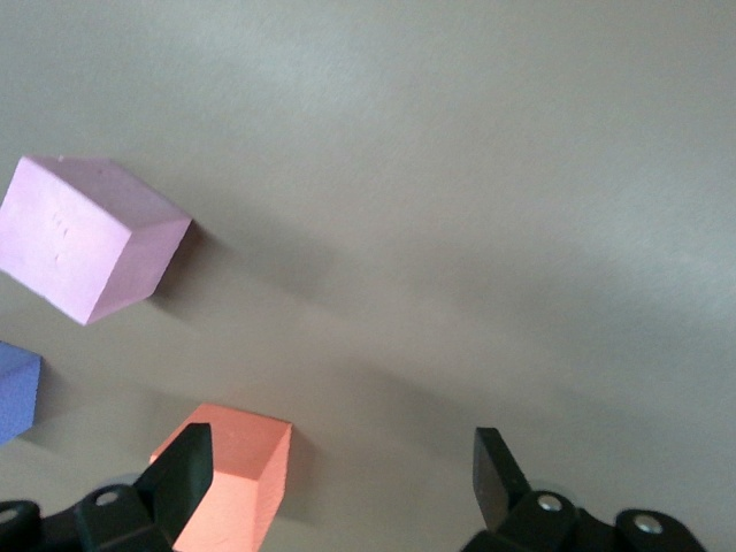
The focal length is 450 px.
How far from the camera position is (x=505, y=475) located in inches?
4.66

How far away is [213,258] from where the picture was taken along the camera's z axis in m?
0.271

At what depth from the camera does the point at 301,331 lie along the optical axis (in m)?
0.276

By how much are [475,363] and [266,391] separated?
5.29 inches

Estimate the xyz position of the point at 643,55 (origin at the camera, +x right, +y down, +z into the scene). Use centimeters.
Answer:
(13.4, -11.1, 21.8)

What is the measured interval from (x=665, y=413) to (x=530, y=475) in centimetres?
8.8

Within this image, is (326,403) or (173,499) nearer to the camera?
(173,499)

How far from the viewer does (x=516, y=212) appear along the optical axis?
0.799 ft

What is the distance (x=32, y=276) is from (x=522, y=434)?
28.6 cm

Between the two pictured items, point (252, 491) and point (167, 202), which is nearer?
point (252, 491)

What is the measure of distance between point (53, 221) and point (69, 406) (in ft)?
0.537

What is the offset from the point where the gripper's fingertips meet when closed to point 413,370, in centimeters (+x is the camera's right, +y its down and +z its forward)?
(3.6, -0.7, 10.9)

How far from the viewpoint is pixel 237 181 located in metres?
0.258

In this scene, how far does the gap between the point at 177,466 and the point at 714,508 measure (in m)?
0.316

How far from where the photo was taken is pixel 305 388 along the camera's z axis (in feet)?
0.936

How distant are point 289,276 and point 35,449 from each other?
24.0 centimetres

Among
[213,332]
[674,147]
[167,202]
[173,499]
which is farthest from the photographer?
[213,332]

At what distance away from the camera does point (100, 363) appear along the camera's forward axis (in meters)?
0.300

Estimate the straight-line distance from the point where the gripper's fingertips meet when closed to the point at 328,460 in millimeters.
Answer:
145

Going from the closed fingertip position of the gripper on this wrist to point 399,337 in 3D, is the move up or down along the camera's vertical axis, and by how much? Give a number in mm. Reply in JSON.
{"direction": "up", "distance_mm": 28}

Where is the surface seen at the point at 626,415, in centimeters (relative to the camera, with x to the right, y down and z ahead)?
(15.2, 8.1, 26.4)

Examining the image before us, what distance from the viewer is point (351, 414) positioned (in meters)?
0.286

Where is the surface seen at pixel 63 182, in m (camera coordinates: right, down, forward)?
(-0.146, -0.047, 0.209)

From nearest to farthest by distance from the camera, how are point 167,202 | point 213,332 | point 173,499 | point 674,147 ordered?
point 173,499 → point 674,147 → point 167,202 → point 213,332

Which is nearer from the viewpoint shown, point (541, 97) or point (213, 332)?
point (541, 97)

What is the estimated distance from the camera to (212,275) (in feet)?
0.899

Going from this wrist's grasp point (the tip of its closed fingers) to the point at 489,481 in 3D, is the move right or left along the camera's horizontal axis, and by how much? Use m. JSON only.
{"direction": "right", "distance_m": 0.045}
